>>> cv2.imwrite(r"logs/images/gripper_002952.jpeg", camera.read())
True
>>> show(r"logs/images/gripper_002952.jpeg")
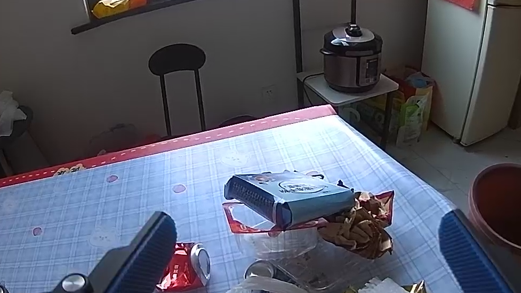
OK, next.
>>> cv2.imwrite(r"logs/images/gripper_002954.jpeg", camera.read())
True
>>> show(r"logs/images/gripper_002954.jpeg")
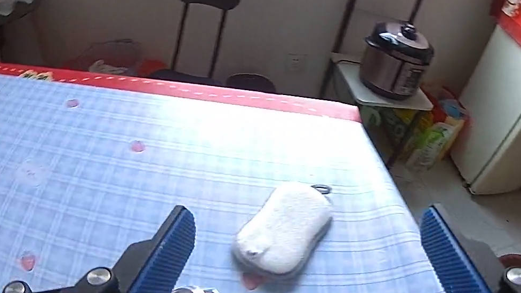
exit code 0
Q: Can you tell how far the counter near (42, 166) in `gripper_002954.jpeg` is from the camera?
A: It's about 0.381 m away.
